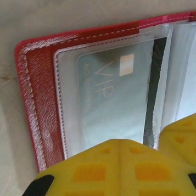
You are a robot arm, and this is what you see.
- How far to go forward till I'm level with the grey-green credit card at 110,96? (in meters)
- About 0.028 m, forward only.
